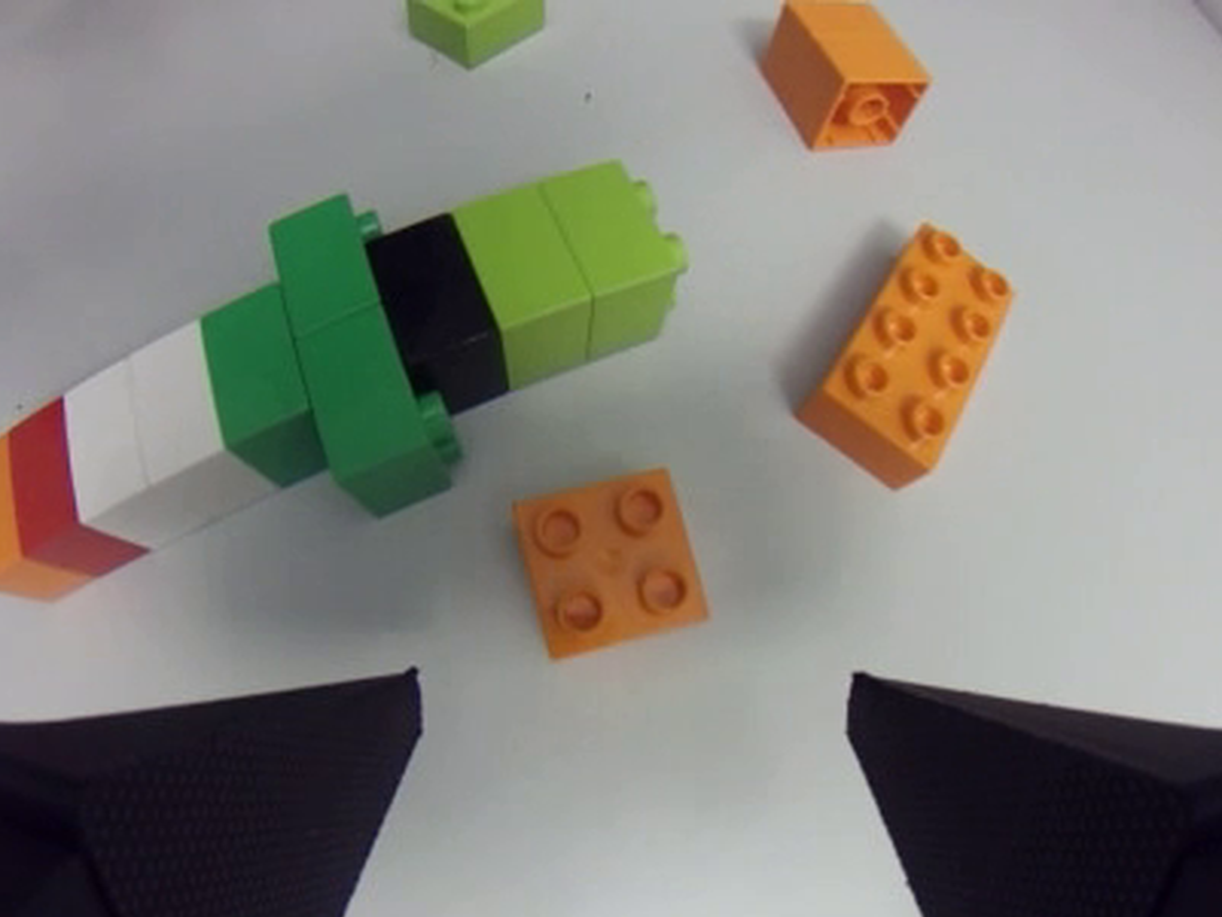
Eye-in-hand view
**Question:** To grasp the loose orange square brick at 614,565, what opening width is needed (mm)? Format: JSON
**Answer:** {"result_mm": 32}

**Question:** distance from camera to the loose orange square brick at 614,565 (mm)? Format: JSON
**Answer:** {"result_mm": 130}

